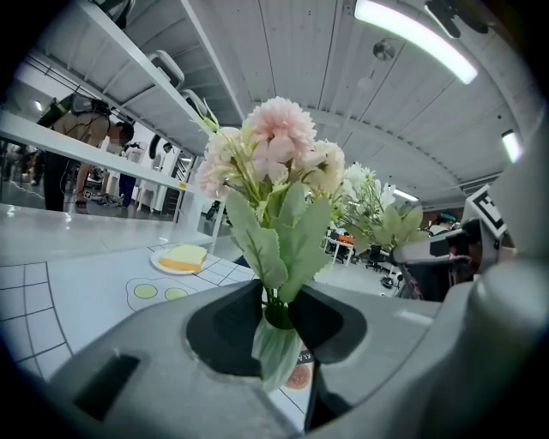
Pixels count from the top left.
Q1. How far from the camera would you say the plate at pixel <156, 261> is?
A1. 256 mm

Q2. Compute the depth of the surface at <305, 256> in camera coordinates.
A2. 91 mm

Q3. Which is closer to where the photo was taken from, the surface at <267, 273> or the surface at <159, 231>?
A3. the surface at <267, 273>

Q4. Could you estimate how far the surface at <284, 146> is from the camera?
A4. 107 mm

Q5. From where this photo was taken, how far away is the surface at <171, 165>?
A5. 2684 mm

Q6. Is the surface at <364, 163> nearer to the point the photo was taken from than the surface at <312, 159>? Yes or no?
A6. no

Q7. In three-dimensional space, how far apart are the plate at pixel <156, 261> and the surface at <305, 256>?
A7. 376 mm

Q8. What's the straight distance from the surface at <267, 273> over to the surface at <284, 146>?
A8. 108 mm

